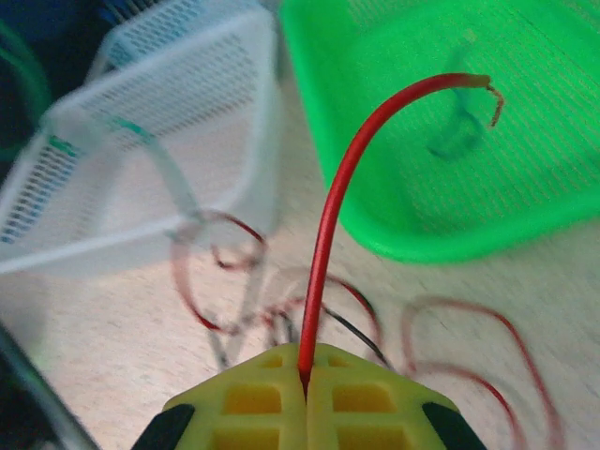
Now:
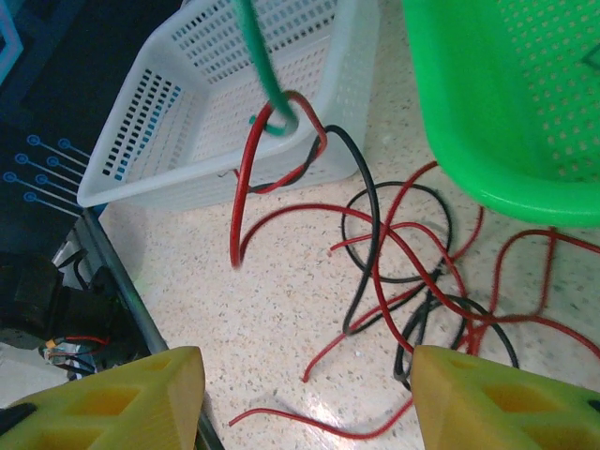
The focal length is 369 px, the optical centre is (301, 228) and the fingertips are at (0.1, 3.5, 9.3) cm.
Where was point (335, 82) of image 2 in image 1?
[256, 157]
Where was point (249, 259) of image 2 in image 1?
[174, 317]
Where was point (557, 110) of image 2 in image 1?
[415, 181]
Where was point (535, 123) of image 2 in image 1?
[403, 191]
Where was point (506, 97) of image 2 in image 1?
[382, 172]
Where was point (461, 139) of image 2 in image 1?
[355, 207]
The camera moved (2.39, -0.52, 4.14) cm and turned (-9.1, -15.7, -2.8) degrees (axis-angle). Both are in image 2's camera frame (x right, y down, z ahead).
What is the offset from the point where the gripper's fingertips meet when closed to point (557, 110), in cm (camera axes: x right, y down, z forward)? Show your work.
In image 1: (415, 181)
Lens distortion: small, but the point shifts too little to triangulate reliably
Depth ≈ 22.9 cm
Right of the camera ≈ 16.1 cm
Down from the camera ≈ -7.5 cm
From the fingertips = (right, down, depth) - fingertips = (16.1, -7.5, 22.9) - (0.1, 3.5, 9.3) = (16.0, -11.0, 13.6) cm
Would the fingertips close on that exact spot? no
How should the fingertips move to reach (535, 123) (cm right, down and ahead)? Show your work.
In image 1: (403, 191)
Lens distortion: small
Corrected for the turn = (403, 191) rotated by (9.1, 15.7, 2.8) degrees = (533, 130)
Shift in y = 130 - 123 = 7 px, too small to triangulate
Depth ≈ 23.4 cm
Right of the camera ≈ 15.1 cm
Down from the camera ≈ -6.8 cm
From the fingertips = (right, down, depth) - fingertips = (15.1, -6.8, 23.4) - (0.1, 3.5, 9.3) = (15.0, -10.3, 14.1) cm
Would the fingertips close on that exact spot? no
